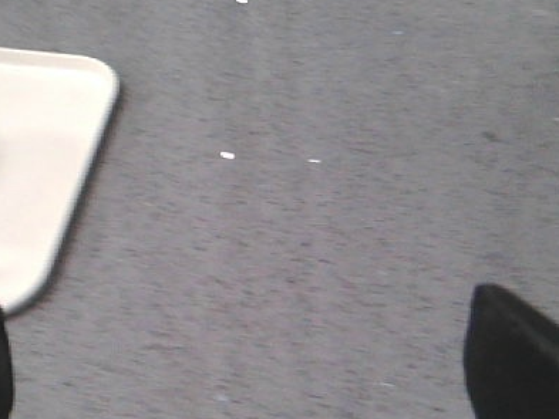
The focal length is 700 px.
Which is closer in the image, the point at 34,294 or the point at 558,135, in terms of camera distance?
the point at 34,294

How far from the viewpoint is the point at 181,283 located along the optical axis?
0.398 m

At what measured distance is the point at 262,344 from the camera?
0.376 metres

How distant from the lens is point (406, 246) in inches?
16.65

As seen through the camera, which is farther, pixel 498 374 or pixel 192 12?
pixel 192 12

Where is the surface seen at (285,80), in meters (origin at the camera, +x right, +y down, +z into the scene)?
(0.004, -0.096, 0.517)

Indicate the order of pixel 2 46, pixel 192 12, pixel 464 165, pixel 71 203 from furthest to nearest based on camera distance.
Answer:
pixel 192 12 > pixel 2 46 > pixel 464 165 > pixel 71 203

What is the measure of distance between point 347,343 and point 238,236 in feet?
0.297

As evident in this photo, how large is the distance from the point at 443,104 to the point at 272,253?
0.600ft

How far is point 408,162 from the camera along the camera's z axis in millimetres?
467

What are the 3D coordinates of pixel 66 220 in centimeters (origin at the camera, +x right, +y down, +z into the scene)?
(-12.6, 0.7, 41.0)

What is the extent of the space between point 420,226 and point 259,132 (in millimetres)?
125

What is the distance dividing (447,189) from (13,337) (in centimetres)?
27.2

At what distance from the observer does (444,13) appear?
579 mm

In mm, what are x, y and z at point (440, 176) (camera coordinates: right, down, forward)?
(103, -21, 460)

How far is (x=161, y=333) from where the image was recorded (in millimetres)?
377

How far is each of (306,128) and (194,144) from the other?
79 millimetres

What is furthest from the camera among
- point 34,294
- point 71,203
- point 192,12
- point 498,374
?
point 192,12

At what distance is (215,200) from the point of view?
1.434ft

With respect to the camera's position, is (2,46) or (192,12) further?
(192,12)

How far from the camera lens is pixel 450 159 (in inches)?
18.54

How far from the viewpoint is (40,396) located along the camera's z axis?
35.1cm

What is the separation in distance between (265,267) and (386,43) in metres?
0.236
